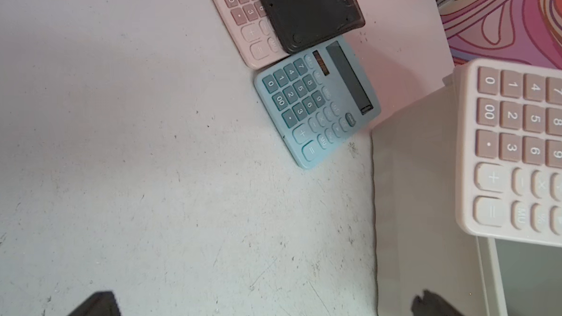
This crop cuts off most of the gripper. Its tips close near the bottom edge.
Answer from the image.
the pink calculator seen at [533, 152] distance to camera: 22.7 centimeters
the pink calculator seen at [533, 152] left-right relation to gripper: right
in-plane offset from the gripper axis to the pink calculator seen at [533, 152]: 19.5 centimeters to the right; 2.7 centimeters down
